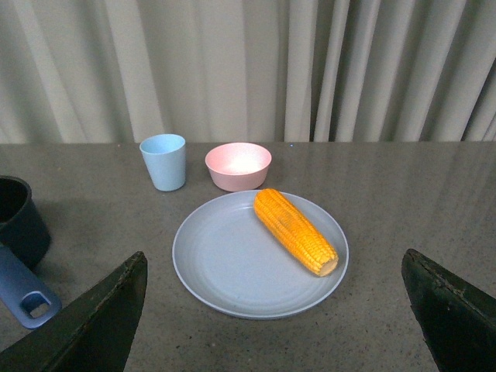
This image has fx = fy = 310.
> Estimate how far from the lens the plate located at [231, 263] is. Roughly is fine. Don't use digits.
Forty centimetres
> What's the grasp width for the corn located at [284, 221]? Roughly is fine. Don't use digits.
Five centimetres
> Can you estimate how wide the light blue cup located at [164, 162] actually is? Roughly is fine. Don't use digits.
Seven centimetres
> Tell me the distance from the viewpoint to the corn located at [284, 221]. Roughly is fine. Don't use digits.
Forty-one centimetres
